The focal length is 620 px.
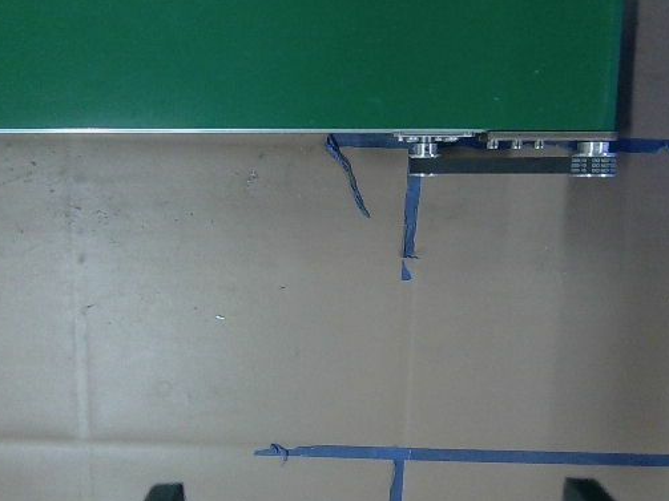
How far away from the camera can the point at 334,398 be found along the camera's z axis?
47.6 cm

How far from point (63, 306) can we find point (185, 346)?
0.098 meters

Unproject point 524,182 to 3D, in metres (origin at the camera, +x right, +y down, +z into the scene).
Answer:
(0.138, -0.049, 0.454)

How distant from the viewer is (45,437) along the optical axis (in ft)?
1.578

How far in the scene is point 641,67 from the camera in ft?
1.456

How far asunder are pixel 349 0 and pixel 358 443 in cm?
31.9

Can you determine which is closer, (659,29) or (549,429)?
(659,29)

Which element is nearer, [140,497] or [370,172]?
[370,172]

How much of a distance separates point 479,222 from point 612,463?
21.9 centimetres

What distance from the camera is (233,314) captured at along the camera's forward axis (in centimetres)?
46.8

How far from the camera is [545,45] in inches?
14.79

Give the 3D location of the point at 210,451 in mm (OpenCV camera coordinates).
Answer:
(-98, 159, 482)

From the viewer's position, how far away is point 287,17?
0.374m

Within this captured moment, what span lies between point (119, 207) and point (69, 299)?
0.081m

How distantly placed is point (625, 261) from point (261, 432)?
1.002 feet

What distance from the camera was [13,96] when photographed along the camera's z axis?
378 mm

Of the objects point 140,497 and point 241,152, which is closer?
point 241,152

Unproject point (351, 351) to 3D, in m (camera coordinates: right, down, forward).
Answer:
(0.013, 0.078, 0.472)

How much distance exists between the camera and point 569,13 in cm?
37.4

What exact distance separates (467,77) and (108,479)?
1.320 ft

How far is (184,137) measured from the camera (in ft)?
1.480
